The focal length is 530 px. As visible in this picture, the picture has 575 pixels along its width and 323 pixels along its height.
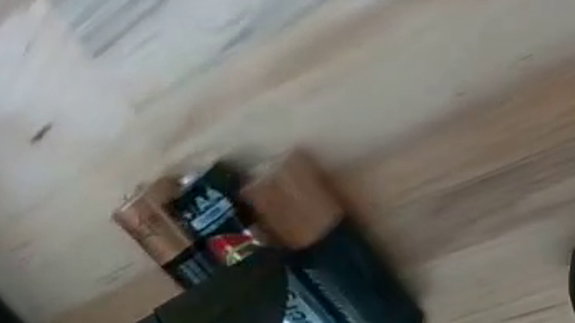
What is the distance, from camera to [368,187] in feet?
0.36

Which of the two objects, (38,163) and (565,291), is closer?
(565,291)

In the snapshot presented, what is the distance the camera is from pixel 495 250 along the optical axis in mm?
108

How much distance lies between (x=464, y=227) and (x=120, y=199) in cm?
8.1

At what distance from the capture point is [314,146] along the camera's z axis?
0.11 metres

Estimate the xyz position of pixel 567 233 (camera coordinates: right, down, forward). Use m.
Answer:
(0.057, 0.015, 0.101)

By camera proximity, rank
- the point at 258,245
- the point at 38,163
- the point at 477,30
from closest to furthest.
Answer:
the point at 477,30, the point at 258,245, the point at 38,163

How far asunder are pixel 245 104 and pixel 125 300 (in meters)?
0.07

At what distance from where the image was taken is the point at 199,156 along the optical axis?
0.398 feet

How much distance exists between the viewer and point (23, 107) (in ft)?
0.43

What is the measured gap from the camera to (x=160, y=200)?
0.12m

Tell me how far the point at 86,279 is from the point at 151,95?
61 mm

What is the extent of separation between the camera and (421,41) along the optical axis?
0.09 m

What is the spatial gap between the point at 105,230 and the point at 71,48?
4.6 centimetres

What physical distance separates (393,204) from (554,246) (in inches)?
1.38

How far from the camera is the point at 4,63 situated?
0.13m

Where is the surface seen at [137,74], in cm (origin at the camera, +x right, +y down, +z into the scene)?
(-3.0, -1.8, 11.7)

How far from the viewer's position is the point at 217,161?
0.395 ft

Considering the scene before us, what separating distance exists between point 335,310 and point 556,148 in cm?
5.7

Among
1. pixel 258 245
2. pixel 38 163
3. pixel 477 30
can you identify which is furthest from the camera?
pixel 38 163

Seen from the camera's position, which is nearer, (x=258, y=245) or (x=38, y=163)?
(x=258, y=245)

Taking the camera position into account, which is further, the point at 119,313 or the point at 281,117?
the point at 119,313

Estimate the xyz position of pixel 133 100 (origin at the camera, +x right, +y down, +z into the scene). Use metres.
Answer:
(-0.032, -0.013, 0.120)
